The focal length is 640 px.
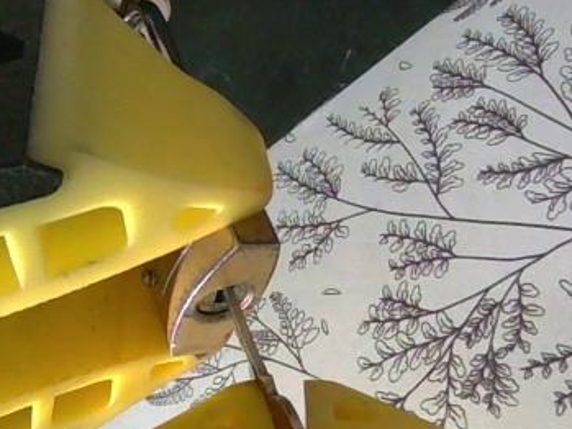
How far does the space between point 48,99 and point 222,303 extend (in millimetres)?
49

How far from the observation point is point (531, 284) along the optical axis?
0.12 m

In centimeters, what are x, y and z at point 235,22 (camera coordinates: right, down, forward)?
(-1.2, -4.5, 14.6)

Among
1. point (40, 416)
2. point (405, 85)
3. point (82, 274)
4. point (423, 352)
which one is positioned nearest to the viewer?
point (82, 274)

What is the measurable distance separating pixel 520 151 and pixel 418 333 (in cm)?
4.2

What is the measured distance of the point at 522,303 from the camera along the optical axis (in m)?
0.12

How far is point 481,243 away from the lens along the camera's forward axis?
128 millimetres

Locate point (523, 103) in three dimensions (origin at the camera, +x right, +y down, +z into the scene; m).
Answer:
(0.050, -0.023, 0.135)

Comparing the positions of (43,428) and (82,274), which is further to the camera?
(43,428)

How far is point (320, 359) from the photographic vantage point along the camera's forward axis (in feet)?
0.47

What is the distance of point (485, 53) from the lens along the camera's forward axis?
14.6 centimetres

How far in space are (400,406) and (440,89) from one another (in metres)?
0.07

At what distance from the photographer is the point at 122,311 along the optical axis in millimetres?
106

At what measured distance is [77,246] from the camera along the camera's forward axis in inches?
2.98

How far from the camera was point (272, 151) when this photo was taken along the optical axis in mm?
182

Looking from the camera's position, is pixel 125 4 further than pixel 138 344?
Yes

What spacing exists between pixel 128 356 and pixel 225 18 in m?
0.08
